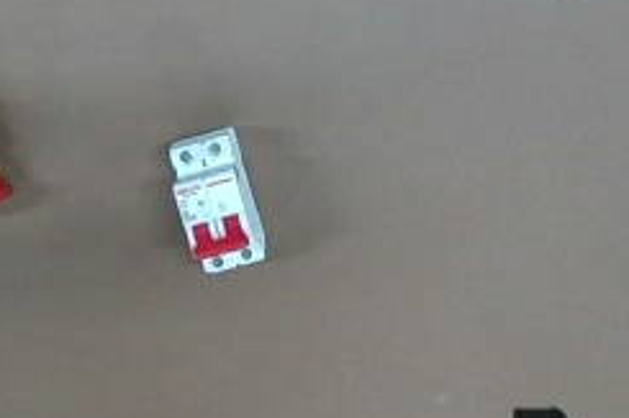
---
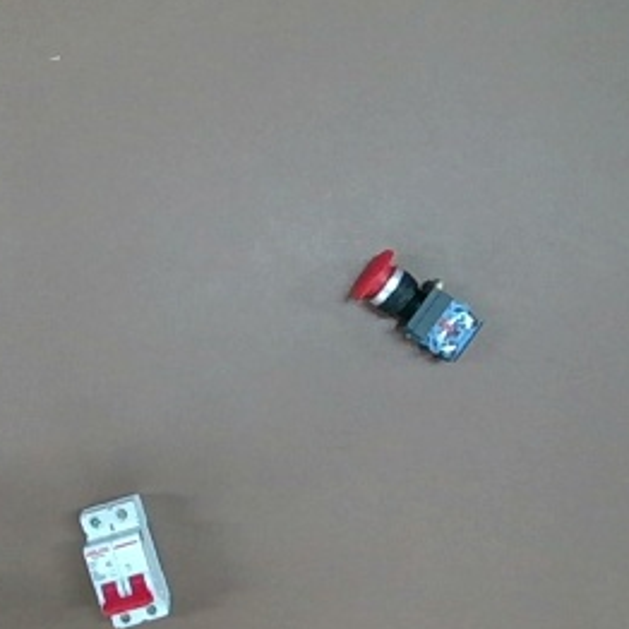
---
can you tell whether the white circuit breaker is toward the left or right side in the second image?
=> Left
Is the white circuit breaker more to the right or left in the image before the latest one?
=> Left
